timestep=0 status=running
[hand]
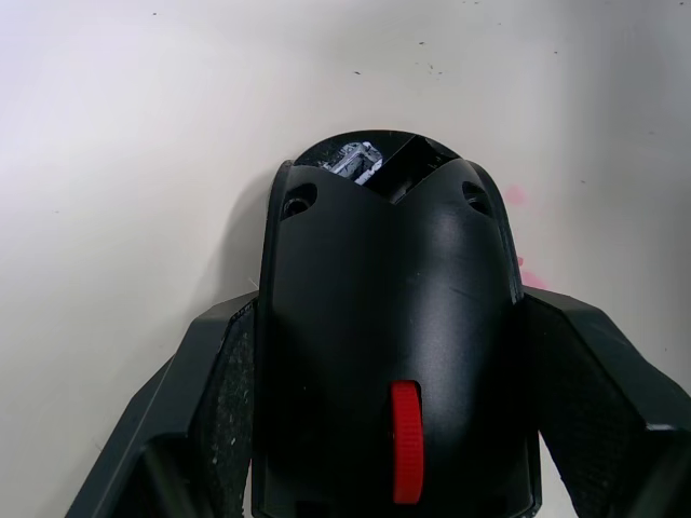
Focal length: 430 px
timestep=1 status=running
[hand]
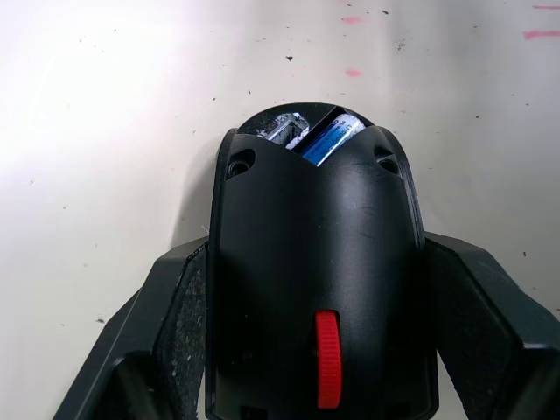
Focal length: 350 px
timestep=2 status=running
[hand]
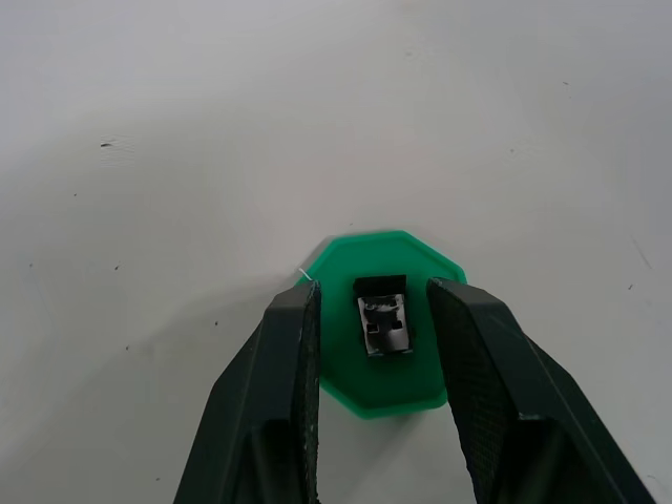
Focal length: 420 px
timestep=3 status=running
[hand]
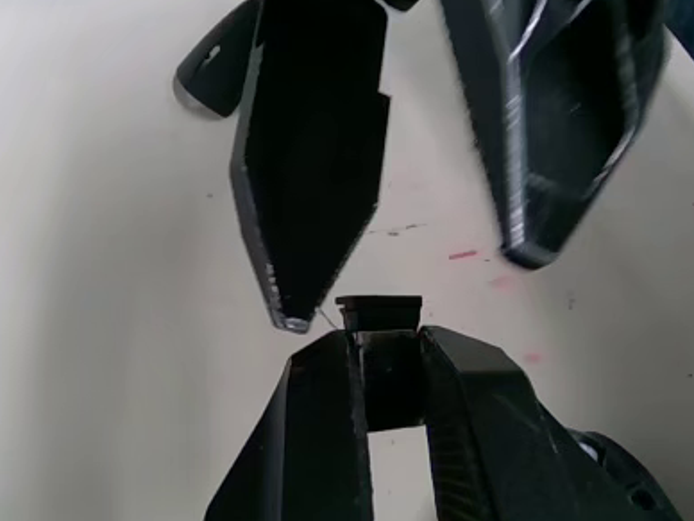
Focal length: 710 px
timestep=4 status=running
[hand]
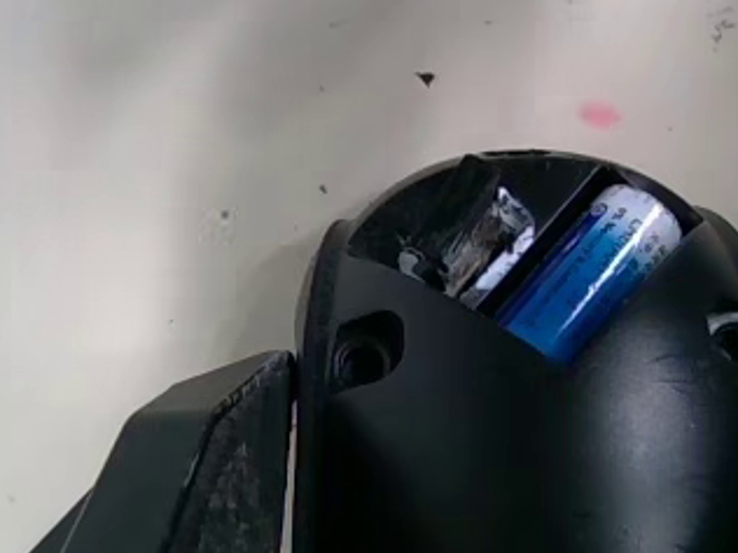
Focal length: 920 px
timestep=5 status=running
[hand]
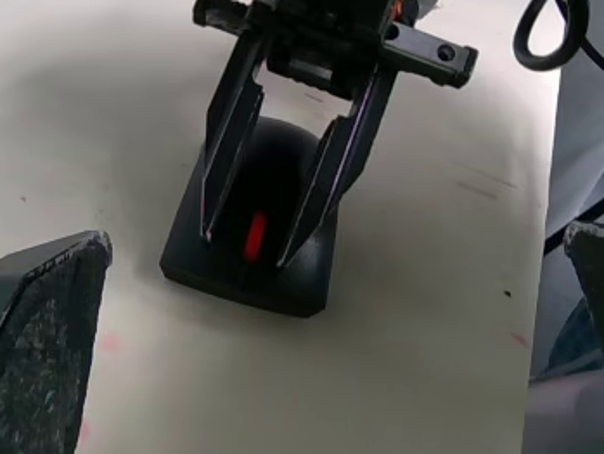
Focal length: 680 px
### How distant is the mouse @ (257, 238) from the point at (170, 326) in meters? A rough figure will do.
0.04 m.

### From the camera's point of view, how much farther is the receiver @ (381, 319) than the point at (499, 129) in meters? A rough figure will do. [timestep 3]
0.03 m.

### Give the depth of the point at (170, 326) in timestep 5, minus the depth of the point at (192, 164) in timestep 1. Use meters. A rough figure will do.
0.09 m.

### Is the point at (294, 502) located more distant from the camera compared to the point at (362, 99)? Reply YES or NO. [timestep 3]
NO.

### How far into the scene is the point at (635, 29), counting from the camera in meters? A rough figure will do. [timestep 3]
0.08 m.

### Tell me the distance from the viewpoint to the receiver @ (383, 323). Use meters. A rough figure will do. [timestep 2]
0.10 m.

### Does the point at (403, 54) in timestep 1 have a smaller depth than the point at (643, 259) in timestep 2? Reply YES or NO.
NO.

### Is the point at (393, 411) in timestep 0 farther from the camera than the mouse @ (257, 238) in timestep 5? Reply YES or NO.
NO.

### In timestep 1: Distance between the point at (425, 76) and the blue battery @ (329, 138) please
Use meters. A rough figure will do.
0.07 m.

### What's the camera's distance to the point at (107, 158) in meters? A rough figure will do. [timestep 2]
0.13 m.

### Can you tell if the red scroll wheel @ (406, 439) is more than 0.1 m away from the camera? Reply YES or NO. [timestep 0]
NO.

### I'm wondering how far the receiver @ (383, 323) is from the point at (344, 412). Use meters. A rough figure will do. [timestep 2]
0.02 m.

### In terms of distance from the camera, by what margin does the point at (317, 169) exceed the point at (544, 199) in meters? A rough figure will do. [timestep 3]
0.05 m.

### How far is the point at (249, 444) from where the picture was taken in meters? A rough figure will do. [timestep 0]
0.08 m.

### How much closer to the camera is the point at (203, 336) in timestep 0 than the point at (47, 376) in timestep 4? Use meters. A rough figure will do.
0.05 m.

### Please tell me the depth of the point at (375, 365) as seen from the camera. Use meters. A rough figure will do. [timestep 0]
0.08 m.

